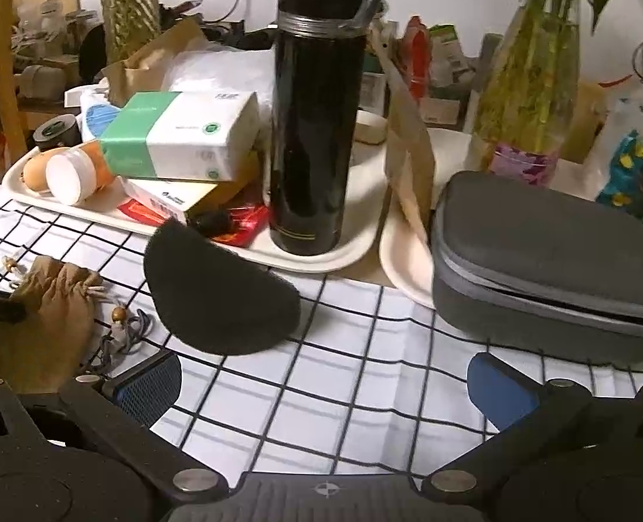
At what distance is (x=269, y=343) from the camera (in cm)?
30.5

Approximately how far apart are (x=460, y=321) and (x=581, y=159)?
0.41 m

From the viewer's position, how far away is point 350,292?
353 millimetres

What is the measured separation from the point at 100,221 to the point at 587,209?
0.44 m

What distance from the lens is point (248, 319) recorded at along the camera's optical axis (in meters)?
0.28

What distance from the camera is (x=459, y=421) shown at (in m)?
0.27

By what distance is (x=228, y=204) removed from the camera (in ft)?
1.31

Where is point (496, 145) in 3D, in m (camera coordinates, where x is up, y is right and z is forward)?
(0.120, 0.182, 0.422)

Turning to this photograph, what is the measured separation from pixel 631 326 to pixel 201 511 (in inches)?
11.98

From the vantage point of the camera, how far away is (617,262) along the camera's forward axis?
27.6cm

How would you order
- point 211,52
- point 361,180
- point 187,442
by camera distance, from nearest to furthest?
point 187,442 < point 361,180 < point 211,52

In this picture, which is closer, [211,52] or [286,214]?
[286,214]

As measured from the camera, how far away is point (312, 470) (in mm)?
245

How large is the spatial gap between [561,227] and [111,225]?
38.7cm

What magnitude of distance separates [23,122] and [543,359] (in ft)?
3.12

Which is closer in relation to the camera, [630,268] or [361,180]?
[630,268]

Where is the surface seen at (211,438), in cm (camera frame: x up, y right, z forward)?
(-11.2, -6.9, 25.7)

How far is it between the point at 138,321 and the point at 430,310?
0.23 m

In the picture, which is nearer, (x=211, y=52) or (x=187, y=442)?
(x=187, y=442)

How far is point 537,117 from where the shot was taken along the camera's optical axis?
1.282ft

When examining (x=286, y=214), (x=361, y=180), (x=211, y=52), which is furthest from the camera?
(x=211, y=52)

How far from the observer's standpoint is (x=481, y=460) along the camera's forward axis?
0.204ft

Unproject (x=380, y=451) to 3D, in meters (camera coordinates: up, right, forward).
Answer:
(-0.119, 0.036, 0.255)
